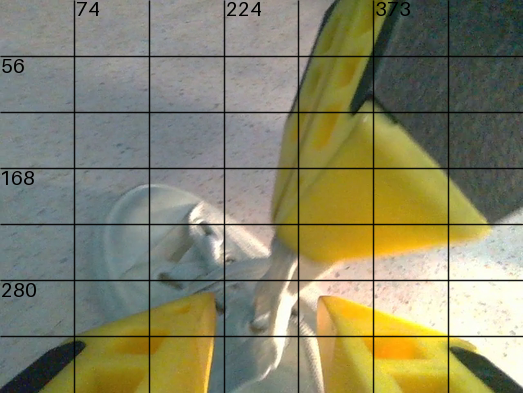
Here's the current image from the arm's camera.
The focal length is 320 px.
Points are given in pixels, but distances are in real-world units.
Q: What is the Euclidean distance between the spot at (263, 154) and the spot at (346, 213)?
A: 10.0 in
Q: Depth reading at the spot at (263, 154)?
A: 12.3 in
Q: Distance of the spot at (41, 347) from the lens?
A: 7.5 in
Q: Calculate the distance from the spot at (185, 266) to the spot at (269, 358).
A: 2.8 in
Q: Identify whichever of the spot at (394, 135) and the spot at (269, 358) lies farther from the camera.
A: The spot at (269, 358)
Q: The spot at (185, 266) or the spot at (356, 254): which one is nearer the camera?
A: The spot at (356, 254)
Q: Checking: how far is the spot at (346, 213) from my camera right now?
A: 2.5 in
